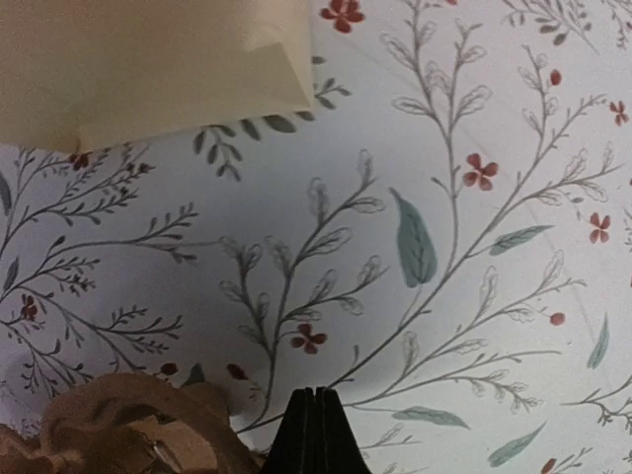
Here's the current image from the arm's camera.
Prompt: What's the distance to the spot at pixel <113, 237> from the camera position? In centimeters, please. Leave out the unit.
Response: 12.6

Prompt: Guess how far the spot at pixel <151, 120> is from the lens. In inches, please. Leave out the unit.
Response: 4.2

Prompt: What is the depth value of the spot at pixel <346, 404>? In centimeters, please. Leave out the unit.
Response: 11.9

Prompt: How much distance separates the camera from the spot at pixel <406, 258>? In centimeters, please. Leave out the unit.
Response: 11.4

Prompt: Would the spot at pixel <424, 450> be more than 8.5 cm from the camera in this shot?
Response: yes

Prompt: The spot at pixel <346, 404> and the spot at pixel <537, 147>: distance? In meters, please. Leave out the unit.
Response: 0.124

